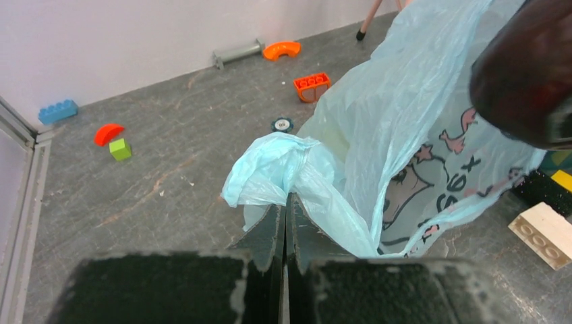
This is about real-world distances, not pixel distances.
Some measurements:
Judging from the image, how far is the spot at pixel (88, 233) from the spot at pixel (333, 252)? 46.2 cm
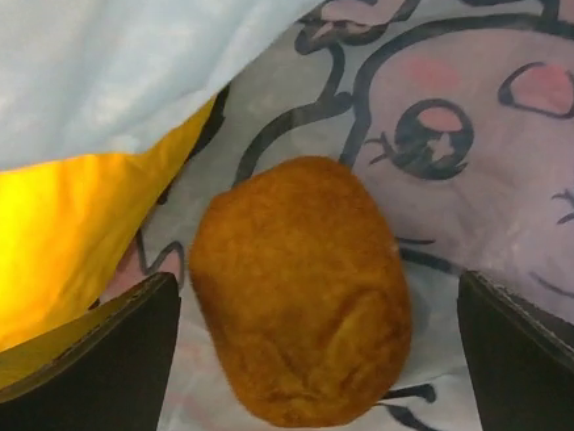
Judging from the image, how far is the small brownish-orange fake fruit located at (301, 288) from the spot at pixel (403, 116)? 5.8 cm
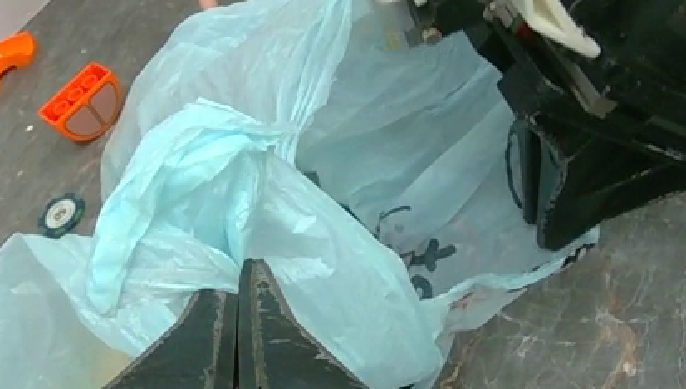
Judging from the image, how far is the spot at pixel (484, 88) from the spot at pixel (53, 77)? 43.5 cm
